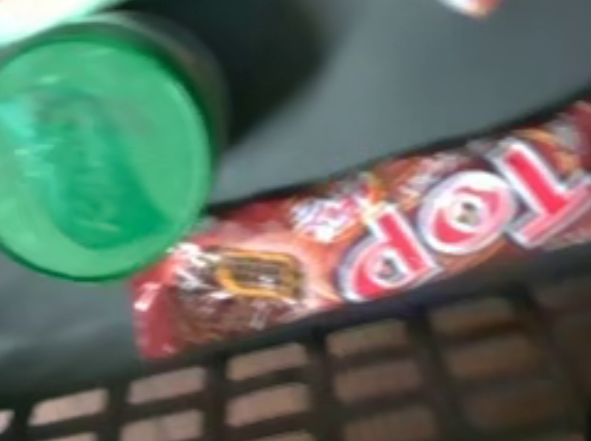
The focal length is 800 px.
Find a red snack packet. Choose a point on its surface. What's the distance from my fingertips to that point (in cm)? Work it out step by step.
Where the fingertips would meet: pixel (248, 397), depth ≈ 9.5 cm
Red snack packet: pixel (334, 246), depth ≈ 27.5 cm
Ahead = object depth - fingertip depth = 27.5 - 9.5 = 18.0 cm
Right of the fingertips ≈ 2.8 cm
Down from the fingertips ≈ 1.1 cm
Distance = √(ahead² + right² + down²) = √(18.0² + 2.8² + 1.1²) = 18.2 cm
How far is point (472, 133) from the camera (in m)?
0.278
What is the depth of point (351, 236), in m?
0.275
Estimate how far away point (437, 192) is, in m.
0.272
